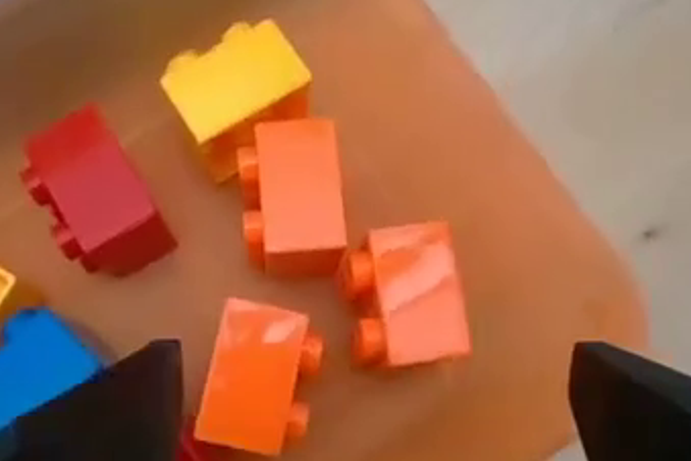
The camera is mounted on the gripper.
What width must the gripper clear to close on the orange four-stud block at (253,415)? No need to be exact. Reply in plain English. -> 18mm or so.
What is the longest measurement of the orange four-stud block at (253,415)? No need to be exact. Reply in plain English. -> close to 30mm
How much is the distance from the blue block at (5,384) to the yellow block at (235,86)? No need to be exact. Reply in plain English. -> Around 84mm.
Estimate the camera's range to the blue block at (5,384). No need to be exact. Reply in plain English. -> About 141mm from the camera.
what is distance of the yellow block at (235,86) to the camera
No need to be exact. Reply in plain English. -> Approximately 157mm.
